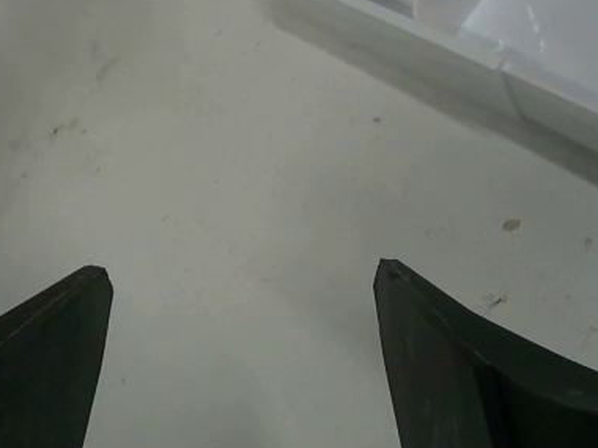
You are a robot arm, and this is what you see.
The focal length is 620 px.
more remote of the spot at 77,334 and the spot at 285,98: the spot at 285,98
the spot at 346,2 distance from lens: 226 millimetres
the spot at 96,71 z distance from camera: 363 millimetres
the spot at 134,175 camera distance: 322 millimetres
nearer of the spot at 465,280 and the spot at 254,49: the spot at 465,280
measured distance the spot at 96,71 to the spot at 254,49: 117 millimetres
